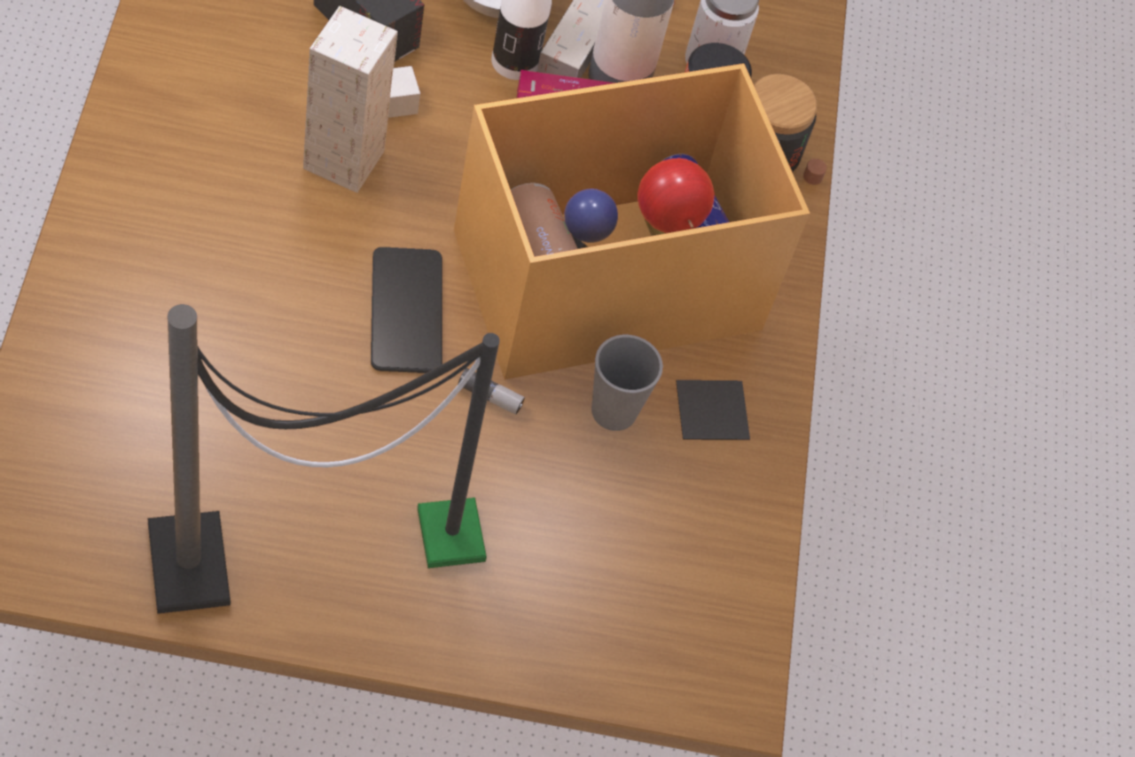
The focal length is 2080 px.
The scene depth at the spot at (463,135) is 2.39 metres.
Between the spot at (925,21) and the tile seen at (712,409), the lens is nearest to the tile seen at (712,409).
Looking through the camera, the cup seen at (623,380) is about 2.21 metres away.
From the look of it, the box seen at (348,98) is 2.19 metres from the camera.
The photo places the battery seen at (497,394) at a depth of 2.19 metres.
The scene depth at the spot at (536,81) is 2.40 metres.
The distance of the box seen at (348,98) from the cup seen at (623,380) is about 0.42 metres.
